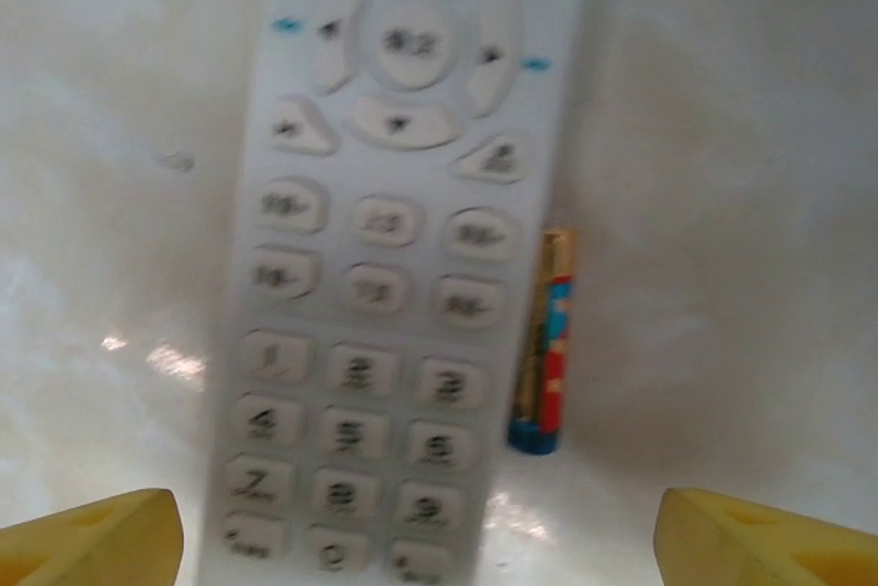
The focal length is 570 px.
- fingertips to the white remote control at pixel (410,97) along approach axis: 0.022 metres.
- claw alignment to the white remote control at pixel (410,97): 0.001 metres to the left / 0.063 metres up.
